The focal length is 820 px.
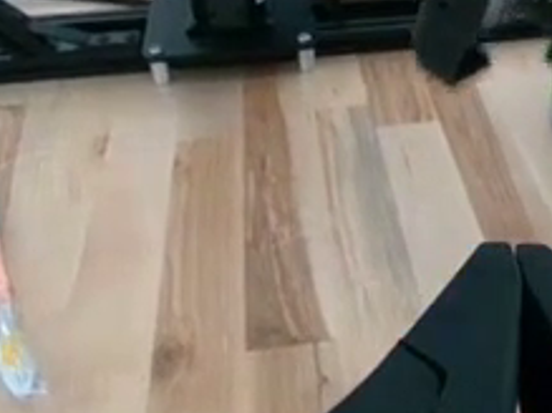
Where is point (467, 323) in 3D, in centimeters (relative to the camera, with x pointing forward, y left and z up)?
(7.8, -1.9, -1.1)

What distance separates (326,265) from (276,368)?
71 mm

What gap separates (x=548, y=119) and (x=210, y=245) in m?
0.241

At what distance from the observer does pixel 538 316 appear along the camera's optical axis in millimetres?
81

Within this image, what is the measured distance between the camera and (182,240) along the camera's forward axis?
474 millimetres

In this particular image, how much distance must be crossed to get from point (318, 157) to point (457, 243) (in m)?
0.119

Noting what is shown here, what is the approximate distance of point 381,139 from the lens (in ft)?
1.751

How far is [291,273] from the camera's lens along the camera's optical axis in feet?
1.458

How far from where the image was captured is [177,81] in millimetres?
616

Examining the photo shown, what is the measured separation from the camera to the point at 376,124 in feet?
1.797

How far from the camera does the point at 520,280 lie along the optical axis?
0.087m

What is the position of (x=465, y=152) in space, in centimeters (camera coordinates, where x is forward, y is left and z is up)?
(51.2, -12.1, 3.4)

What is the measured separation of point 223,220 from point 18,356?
0.414 ft

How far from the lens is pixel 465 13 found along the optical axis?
23.7cm

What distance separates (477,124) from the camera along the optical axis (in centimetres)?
53.6

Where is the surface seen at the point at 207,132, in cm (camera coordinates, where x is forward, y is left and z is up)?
(55.8, 4.2, 5.0)

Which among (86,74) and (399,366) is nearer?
(399,366)

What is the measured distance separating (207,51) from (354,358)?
29.5 centimetres

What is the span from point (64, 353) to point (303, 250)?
0.128 meters
